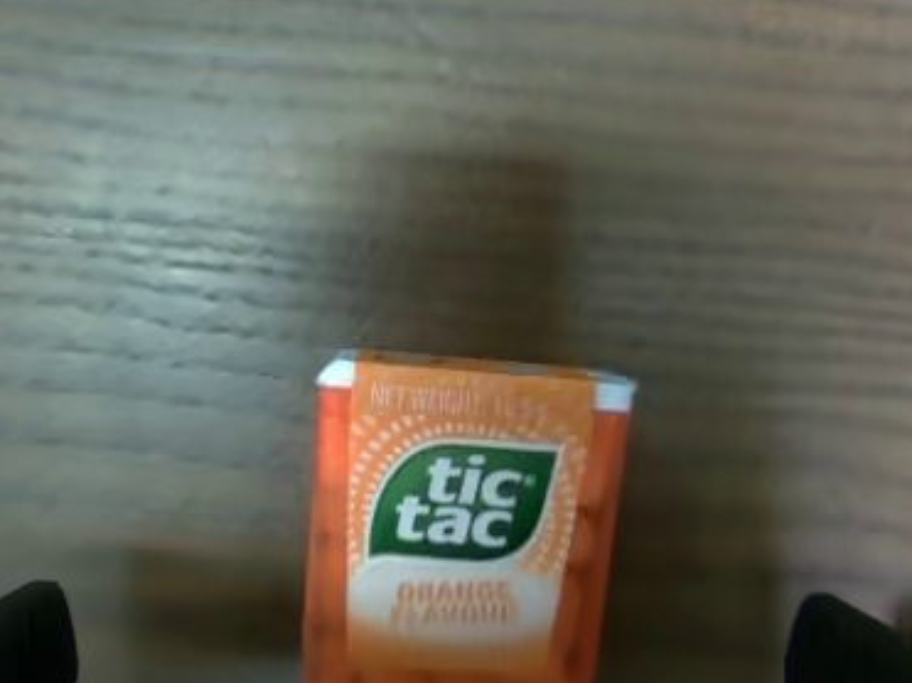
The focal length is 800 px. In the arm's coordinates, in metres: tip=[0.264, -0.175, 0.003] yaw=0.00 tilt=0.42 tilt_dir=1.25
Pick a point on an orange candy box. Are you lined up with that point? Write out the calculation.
Orange candy box: pixel (473, 549)
Going straight down, the gripper lands at: (409, 610)
Offset right in the picture ≈ 0.005 m
Offset up in the picture ≈ 0.017 m
Picture right, in the arm's axes = (cos(yaw), sin(yaw)) = (cos(0.00), sin(0.00)) = (1.000, 0.000)
Picture up, in the arm's axes = (-sin(yaw), cos(yaw)) = (0.000, 1.000)
Move = offset right · picture right + offset up · picture up = 0.005 · (1.000, 0.000) + 0.017 · (0.000, 1.000) = (0.005, 0.017) m
New position = tip + move = (0.264, -0.175) + (0.005, 0.017) = (0.269, -0.158) m
Length of the move = √(0.005² + 0.017²) = 0.018 m
Lined up (within 0.02 m)? 0.018 < 0.02, so yes
